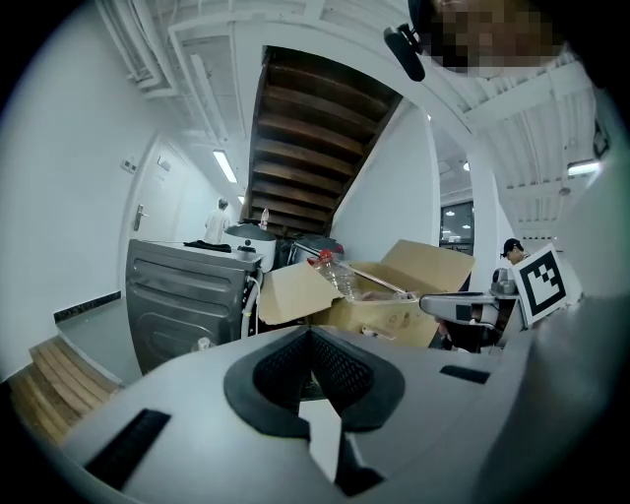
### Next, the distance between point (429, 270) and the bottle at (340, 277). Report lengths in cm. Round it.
Straight line: 51 centimeters.

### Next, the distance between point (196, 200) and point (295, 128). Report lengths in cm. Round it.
Straight line: 259 centimeters.

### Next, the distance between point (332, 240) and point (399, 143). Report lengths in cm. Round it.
Straight line: 123 centimeters.

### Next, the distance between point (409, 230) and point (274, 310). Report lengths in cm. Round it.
Straight line: 108 centimeters.

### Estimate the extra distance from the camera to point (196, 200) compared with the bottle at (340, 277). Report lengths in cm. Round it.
Close to 178 centimeters.

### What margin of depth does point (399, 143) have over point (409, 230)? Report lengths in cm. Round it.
16 centimeters more distance.

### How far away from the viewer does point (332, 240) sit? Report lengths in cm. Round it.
154 centimeters.

